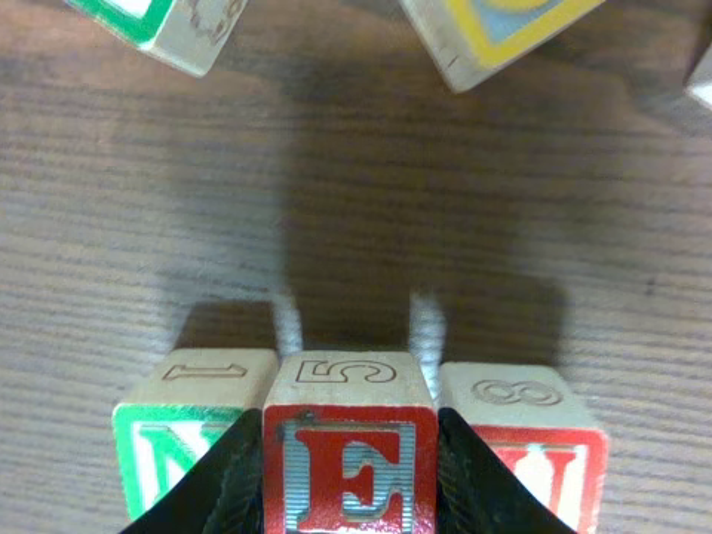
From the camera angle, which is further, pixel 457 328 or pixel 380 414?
pixel 457 328

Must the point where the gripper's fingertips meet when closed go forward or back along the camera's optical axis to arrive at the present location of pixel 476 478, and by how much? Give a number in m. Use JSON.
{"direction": "back", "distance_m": 0.028}

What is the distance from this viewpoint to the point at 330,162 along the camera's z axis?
116mm

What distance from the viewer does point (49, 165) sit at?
0.388 feet

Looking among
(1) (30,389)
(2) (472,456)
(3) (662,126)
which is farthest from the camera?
(1) (30,389)

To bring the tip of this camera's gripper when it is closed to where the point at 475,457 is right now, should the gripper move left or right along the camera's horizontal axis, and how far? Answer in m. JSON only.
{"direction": "right", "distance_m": 0.022}

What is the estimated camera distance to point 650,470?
13.0 centimetres

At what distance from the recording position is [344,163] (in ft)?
0.38

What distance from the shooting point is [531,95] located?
0.363ft

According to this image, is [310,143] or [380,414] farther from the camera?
[310,143]

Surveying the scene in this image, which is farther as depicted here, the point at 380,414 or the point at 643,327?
the point at 643,327

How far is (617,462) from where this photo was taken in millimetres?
130

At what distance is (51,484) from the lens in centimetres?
13.9

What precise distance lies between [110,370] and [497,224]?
4.31 inches

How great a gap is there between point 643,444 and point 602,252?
2.13 inches

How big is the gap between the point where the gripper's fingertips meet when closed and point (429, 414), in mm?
23

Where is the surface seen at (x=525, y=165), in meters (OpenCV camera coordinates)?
(0.040, -0.024, 0.114)

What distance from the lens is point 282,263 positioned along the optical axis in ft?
0.40

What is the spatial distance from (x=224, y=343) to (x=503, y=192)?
8.0cm

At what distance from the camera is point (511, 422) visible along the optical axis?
0.320ft

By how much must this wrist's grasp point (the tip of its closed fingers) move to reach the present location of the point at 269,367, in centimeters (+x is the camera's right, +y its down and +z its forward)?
(-1.8, -0.9, 2.3)

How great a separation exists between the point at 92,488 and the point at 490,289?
12.8 centimetres

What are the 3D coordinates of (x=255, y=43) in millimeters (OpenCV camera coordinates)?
(-23, -52, 110)

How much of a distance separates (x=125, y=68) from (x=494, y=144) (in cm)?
8.9

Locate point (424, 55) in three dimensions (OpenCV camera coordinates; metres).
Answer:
(0.016, -0.048, 0.110)

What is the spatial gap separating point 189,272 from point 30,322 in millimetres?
48

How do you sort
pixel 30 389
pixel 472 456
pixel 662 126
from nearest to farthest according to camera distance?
1. pixel 472 456
2. pixel 662 126
3. pixel 30 389
